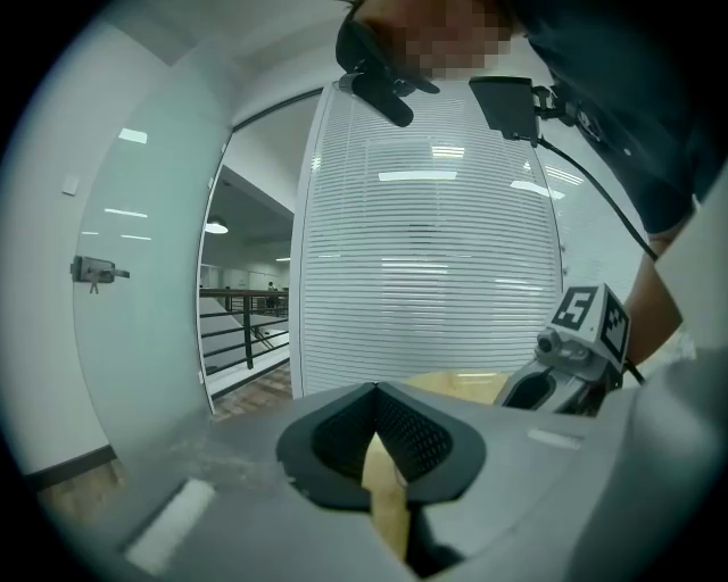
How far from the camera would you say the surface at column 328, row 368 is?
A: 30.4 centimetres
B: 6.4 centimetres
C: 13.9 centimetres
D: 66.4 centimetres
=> D
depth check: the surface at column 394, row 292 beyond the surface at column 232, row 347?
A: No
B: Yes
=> A
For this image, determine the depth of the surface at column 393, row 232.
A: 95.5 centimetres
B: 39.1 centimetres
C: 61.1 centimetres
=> C
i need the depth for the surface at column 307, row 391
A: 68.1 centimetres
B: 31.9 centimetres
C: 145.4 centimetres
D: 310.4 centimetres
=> A
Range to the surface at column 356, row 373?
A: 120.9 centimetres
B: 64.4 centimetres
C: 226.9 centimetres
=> B
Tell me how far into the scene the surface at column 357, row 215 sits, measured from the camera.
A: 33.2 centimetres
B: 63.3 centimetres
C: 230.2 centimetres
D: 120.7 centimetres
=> B
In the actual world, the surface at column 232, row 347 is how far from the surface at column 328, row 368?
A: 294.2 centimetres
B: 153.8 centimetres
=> B
